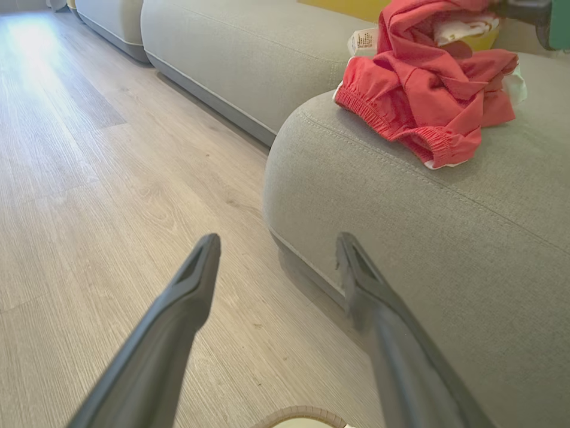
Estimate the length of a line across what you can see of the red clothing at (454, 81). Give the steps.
Actual span: about 20.0 cm
Edge pixels: (378, 32), (513, 119)
Span in pixels = sqrt((513 - 378)^2 + (119 - 32)^2) = 161 px
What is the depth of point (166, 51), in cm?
118.7
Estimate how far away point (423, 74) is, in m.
0.311
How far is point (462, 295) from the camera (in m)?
0.307
